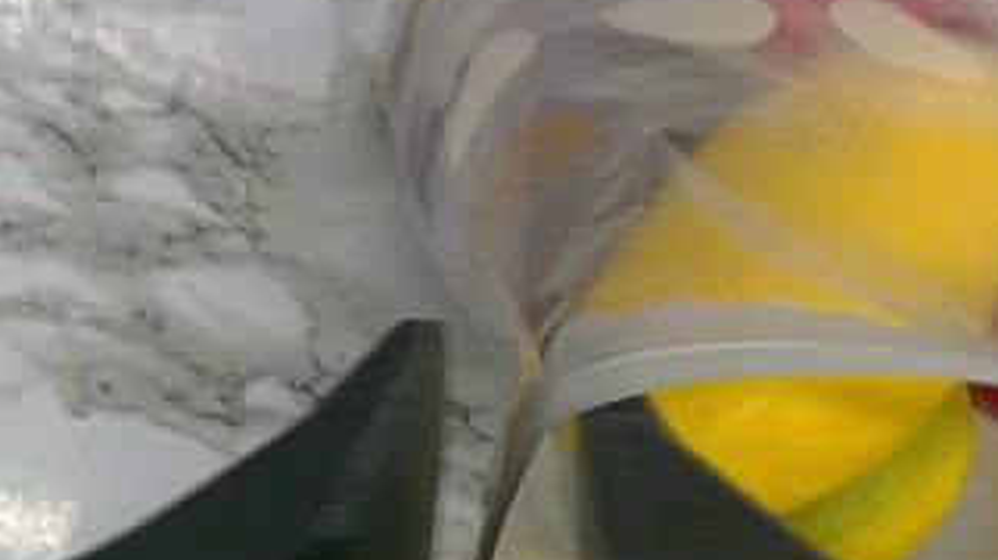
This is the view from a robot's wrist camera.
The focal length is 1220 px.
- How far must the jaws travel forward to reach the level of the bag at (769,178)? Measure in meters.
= 0.057
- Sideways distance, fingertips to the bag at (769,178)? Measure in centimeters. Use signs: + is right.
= 4.3
